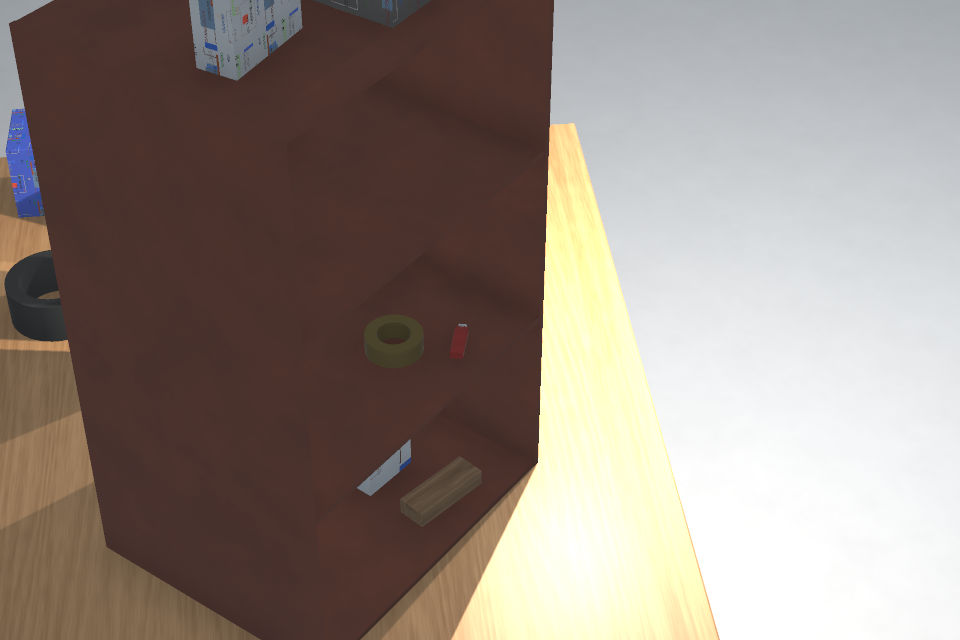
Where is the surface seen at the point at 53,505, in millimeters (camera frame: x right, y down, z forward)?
(-425, 185, 1771)

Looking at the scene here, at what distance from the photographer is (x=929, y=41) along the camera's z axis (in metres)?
3.719

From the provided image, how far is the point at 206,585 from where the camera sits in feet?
5.403

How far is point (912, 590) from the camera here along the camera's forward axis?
2539mm

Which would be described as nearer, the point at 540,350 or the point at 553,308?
the point at 540,350

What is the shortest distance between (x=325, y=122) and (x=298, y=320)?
1.033 ft

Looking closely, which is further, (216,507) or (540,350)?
(540,350)

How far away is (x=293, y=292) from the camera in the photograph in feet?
4.345

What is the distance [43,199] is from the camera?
4.801 ft

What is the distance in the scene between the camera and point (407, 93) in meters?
1.640

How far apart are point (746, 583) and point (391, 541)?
3.143 ft

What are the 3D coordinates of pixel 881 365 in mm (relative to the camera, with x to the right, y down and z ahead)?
(659, 75, 2918)

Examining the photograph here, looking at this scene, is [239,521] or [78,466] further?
[78,466]

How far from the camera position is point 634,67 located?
3634 millimetres

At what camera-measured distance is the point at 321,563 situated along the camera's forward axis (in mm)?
1705

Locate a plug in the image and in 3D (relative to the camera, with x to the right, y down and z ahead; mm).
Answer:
(459, 341), at (-19, 20, 1652)

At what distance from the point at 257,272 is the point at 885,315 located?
6.191 feet

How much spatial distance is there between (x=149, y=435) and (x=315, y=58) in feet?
1.367
